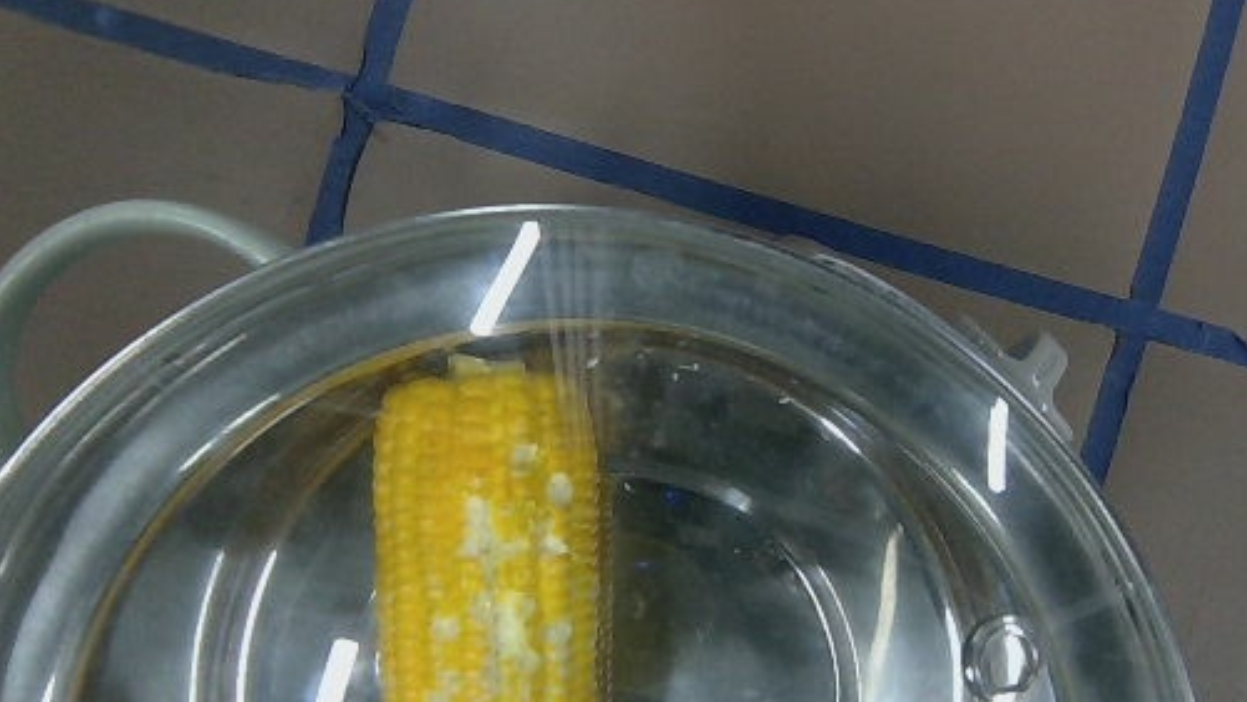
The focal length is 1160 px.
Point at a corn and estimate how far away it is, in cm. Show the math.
Location: (486, 469)
Endpoints: (376, 572), (597, 567)
Size in the image = sqrt((597 - 376)^2 + (572 - 567)^2) = 221 px
True size: about 4.4 cm
Depth = focal length * true size / size in the image = 1160 * 4.4 / 221 = 23.1 cm
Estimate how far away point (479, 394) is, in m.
0.228
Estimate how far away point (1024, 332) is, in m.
0.352
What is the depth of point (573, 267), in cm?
21.3
